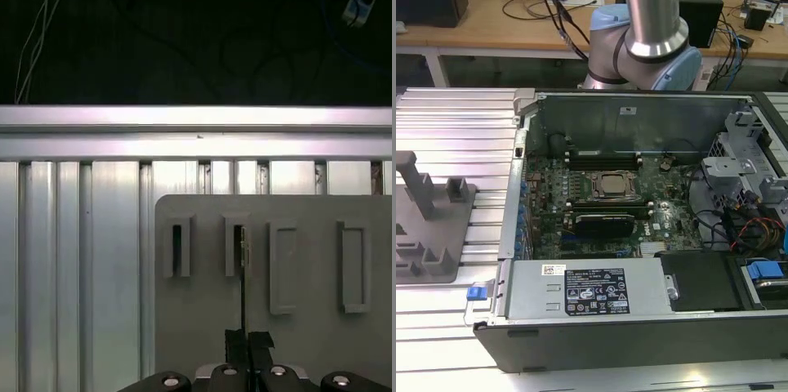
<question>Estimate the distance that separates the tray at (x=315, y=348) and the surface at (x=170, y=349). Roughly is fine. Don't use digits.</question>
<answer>nine centimetres</answer>
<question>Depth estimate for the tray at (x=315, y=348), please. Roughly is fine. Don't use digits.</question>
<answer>twenty-two centimetres</answer>
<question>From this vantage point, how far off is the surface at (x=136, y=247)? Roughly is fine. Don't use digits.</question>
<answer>twenty-four centimetres</answer>
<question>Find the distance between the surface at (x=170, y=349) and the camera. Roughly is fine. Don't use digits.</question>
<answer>twenty-three centimetres</answer>
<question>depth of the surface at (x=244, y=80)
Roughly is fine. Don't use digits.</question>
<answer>one hundred seven centimetres</answer>
